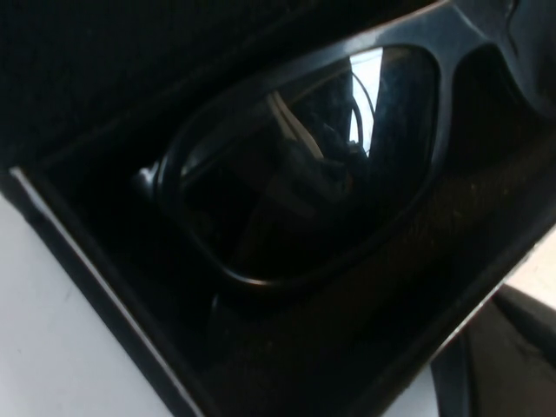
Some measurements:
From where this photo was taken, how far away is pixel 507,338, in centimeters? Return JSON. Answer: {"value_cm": 8.4}
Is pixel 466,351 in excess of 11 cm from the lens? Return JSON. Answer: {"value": false}
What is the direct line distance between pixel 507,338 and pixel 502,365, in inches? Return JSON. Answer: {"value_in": 0.2}
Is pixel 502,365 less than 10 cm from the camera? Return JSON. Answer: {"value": true}
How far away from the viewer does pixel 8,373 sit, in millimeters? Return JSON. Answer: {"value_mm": 75}
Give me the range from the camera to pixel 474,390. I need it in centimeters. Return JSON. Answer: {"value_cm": 7.7}
